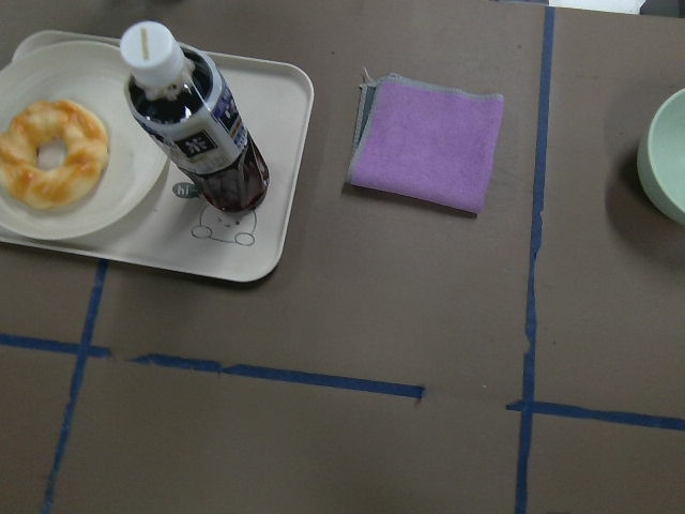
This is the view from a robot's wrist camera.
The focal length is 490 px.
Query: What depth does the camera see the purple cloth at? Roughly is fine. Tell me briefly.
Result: Around 47 centimetres.
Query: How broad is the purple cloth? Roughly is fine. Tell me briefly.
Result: Something like 13 centimetres.
